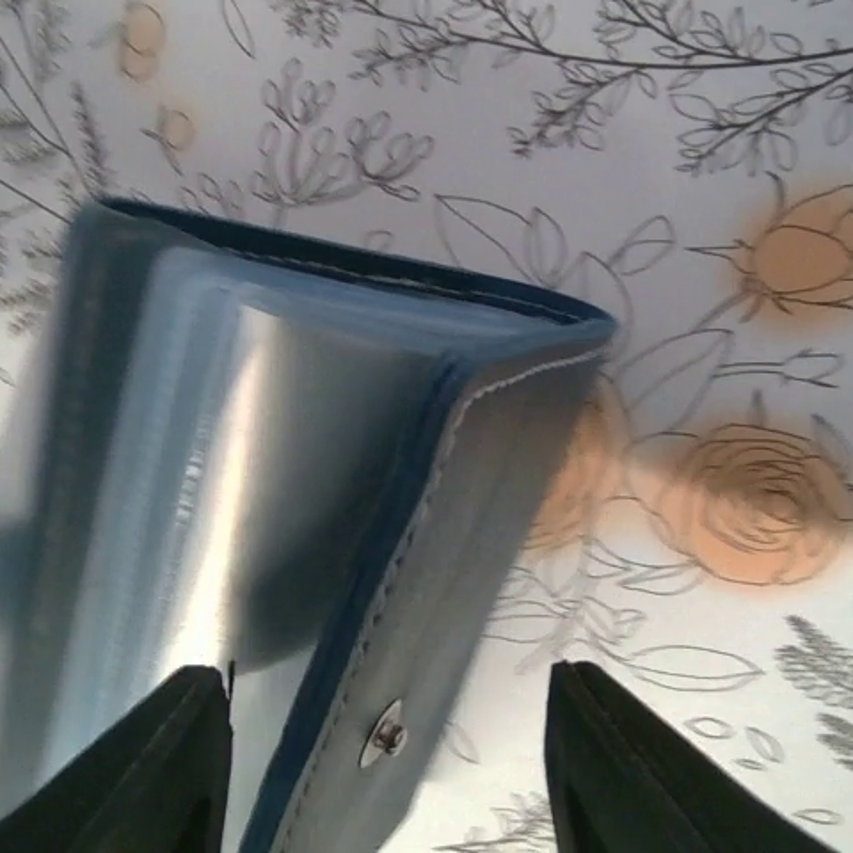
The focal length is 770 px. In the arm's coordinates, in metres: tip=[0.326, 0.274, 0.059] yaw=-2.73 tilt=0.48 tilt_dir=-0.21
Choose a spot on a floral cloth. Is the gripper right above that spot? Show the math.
Floral cloth: pixel (814, 178)
Spot straight below the gripper: (500, 582)
Gap right in the picture ≈ 0.044 m
Gap up in the picture ≈ 0.066 m
Picture right, in the arm's axes = (cos(yaw), sin(yaw)) = (cos(-2.73), sin(-2.73)) = (-0.916, -0.400)
Picture up, in the arm's axes = (-sin(yaw), cos(yaw)) = (0.400, -0.916)
Move = gap right · picture right + gap up · picture up = 0.044 · (-0.916, -0.400) + 0.066 · (0.400, -0.916) = (-0.014, -0.078) m
Target = tip + move = (0.326, 0.274) + (-0.014, -0.078) = (0.312, 0.196) m
Distance to move = √((-0.014)² + (-0.078)²) = 0.079 m
Lined up (within 0.02 m)? 0.079 ≥ 0.02, so no
